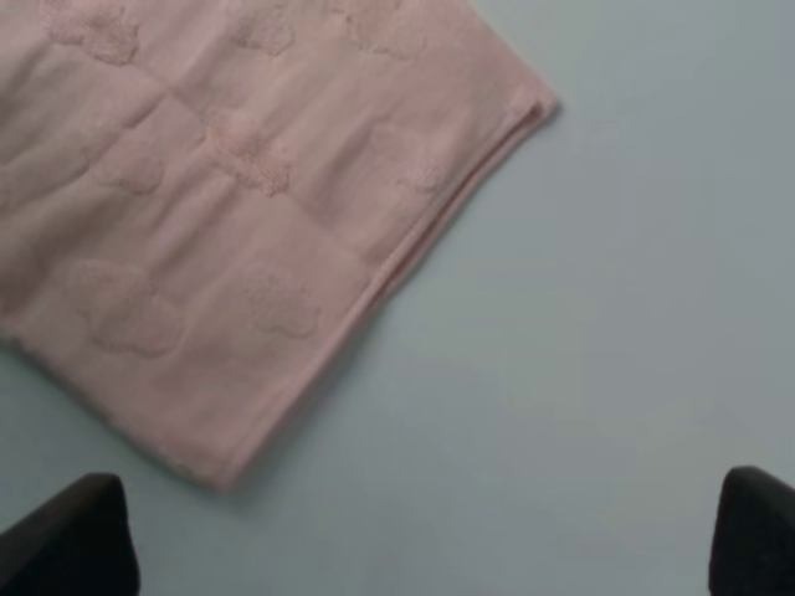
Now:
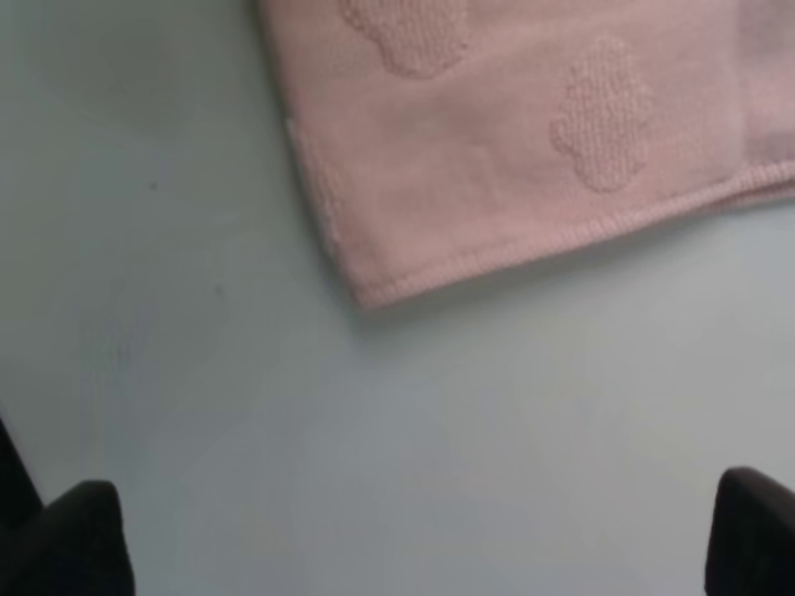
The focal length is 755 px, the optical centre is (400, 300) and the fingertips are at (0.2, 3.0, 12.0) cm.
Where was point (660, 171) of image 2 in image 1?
[330, 304]
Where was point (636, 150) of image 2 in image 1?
[309, 303]
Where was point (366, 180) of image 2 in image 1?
[175, 421]
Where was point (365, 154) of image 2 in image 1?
[166, 408]
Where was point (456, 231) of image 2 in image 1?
[246, 410]
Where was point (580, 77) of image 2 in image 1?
[252, 291]
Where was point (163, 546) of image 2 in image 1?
out of view
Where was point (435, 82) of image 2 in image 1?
[179, 347]
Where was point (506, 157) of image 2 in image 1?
[246, 354]
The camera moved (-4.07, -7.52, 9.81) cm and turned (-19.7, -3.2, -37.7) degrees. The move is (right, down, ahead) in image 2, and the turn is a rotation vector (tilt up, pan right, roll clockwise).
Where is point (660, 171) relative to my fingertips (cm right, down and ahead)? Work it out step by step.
Match in image 1: (330, 304)
Lens distortion: small
Without the rotation = (330, 304) rotated by (19.7, 3.2, 37.7) degrees = (466, 20)
Shift in x = 466 - 660 = -194 px
Pixels from centre = 466 - 400 = 66 px
Depth = (focal length × move right - pixels from centre × move ahead) / shift = (755 × (-4.07) - 66 × 9.81) / (-194) = (-3072.85 - 647.46) / (-194) = -3720.31 / (-194) = 19.2 cm
Right of the camera = (x - centre x) × depth / focal length = (660 - 400) × 19.2 / 755 = 6.6 cm
Down from the camera = (y - centre y) × depth / focal length = (171 - 300) × 19.2 / 755 = -3.3 cm
Offset = (right, down, depth) - fingertips = (6.6, -3.3, 19.2) - (0.2, 3.0, 12.0) = (6.4, -6.3, 7.2) cm
Between the fingers? no
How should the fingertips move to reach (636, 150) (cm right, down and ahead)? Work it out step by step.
Match in image 1: (309, 303)
Lens distortion: small
Without the rotation = (309, 303) rotated by (19.7, 3.2, 37.7) degrees = (449, 5)
Shift in x = 449 - 636 = -187 px
Pixels from centre = 449 - 400 = 49 px
Depth = (focal length × move right - pixels from centre × move ahead) / shift = (755 × (-4.07) - 49 × 9.81) / (-187) = (-3072.85 - 480.69) / (-187) = -3553.54 / (-187) = 19.0 cm
Right of the camera = (x - centre x) × depth / focal length = (636 - 400) × 19.0 / 755 = 5.9 cm
Down from the camera = (y - centre y) × depth / focal length = (150 - 300) × 19.0 / 755 = -3.8 cm
Offset = (right, down, depth) - fingertips = (5.9, -3.8, 19.0) - (0.2, 3.0, 12.0) = (5.7, -6.8, 7.0) cm
Between the fingers? no
